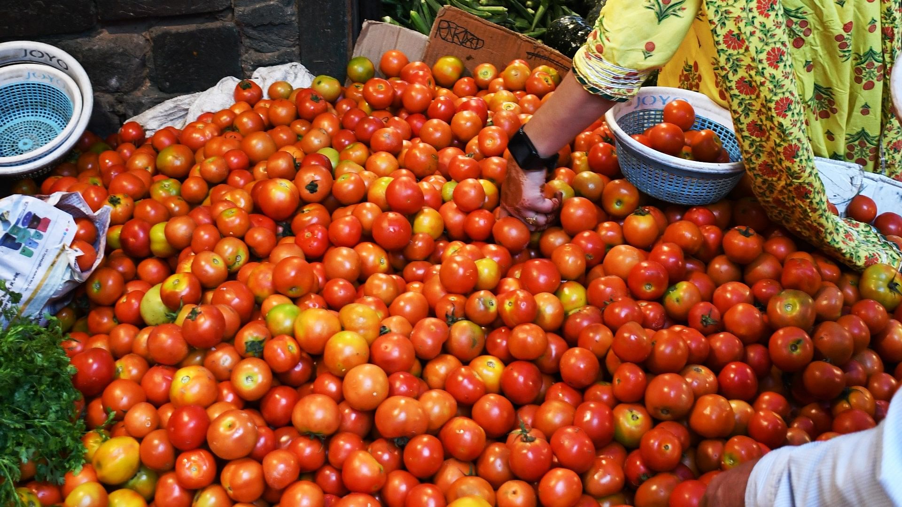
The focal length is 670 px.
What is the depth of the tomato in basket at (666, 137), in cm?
284.6
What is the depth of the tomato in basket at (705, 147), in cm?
285.5
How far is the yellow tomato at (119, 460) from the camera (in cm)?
203.1
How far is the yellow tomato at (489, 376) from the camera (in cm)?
238.7
